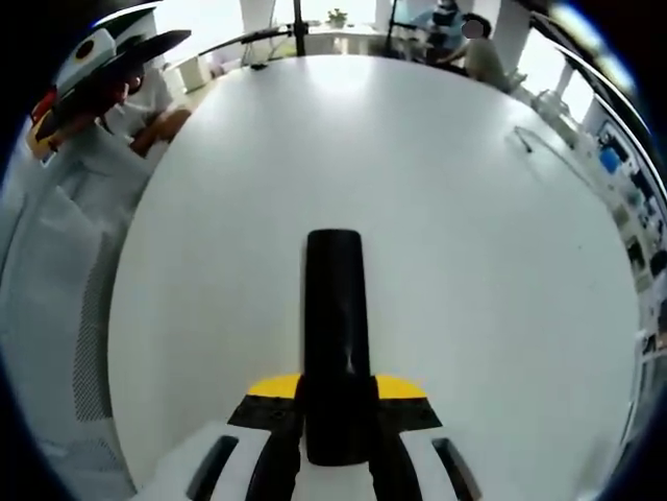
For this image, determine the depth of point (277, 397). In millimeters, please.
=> 79 millimeters.
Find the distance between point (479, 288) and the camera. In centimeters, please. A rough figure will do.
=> 14 centimeters.
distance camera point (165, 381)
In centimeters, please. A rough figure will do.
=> 11 centimeters.
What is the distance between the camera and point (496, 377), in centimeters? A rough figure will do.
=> 12 centimeters.
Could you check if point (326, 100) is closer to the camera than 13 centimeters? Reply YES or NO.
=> NO.
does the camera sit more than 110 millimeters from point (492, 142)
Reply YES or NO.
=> YES.
